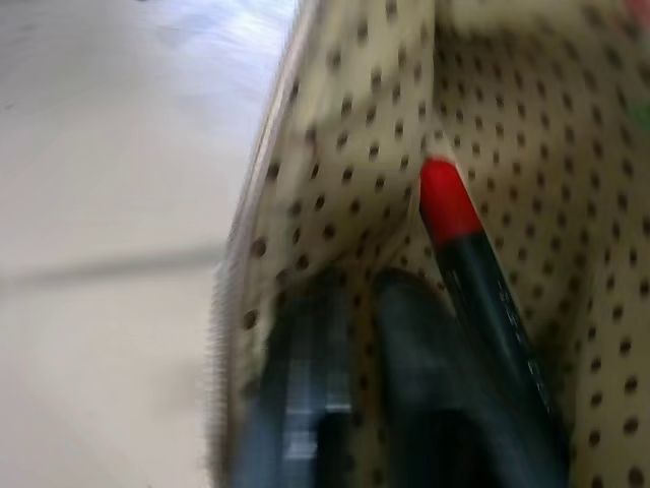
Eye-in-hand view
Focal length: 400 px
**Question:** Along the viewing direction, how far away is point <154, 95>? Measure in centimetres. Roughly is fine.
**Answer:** 16

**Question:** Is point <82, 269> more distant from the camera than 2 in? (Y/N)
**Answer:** Y

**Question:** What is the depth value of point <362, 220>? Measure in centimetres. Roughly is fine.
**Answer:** 10

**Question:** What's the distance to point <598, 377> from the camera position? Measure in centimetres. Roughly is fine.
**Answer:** 8

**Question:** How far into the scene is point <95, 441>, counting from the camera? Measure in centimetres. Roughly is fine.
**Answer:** 11

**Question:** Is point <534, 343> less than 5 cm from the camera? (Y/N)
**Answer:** N

